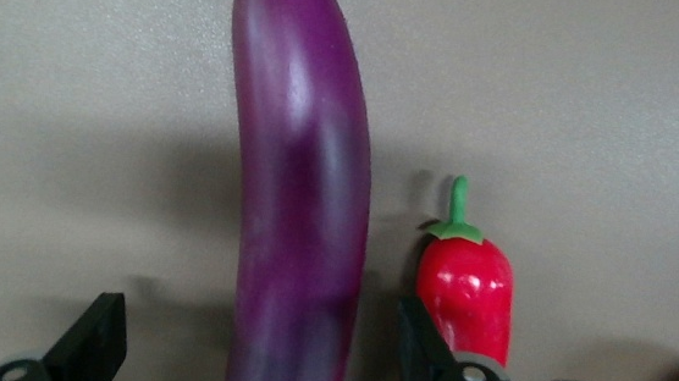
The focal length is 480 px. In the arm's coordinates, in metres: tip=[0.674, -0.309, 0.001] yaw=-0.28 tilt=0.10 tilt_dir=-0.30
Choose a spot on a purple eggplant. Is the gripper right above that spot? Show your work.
Purple eggplant: pixel (302, 171)
Spot straight below the gripper: (262, 306)
Gap right in the picture ≈ 0.012 m
Gap up in the picture ≈ 0.051 m
Picture right, in the arm's axes = (cos(yaw), sin(yaw)) = (cos(-0.28), sin(-0.28)) = (0.961, -0.276)
Picture up, in the arm's axes = (-sin(yaw), cos(yaw)) = (0.276, 0.961)
Move = gap right × picture right + gap up × picture up = 0.012 × (0.961, -0.276) + 0.051 × (0.276, 0.961) = (0.026, 0.046) m
Goal = tip + move = (0.674, -0.309) + (0.026, 0.046) = (0.700, -0.263) m
Length of the move = √(0.026² + 0.046²) = 0.053 m
Lined up (within 0.02 m)? 0.053 ≥ 0.02, so no
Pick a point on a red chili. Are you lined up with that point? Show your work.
Red chili: pixel (465, 287)
Spot straight below the gripper: (262, 306)
Gap right in the picture ≈ 0.069 m
Gap up in the picture ≈ 0.006 m
Picture right, in the arm's axes = (cos(yaw), sin(yaw)) = (cos(-0.28), sin(-0.28)) = (0.961, -0.276)
Picture up, in the arm's axes = (-sin(yaw), cos(yaw)) = (0.276, 0.961)
Move = gap right × picture right + gap up × picture up = 0.069 × (0.961, -0.276) + 0.006 × (0.276, 0.961) = (0.068, -0.013) m
Goal = tip + move = (0.674, -0.309) + (0.068, -0.013) = (0.742, -0.322) m
Length of the move = √(0.068² + (-0.013)²) = 0.069 m
Lined up (within 0.02 m)? 0.069 ≥ 0.02, so no
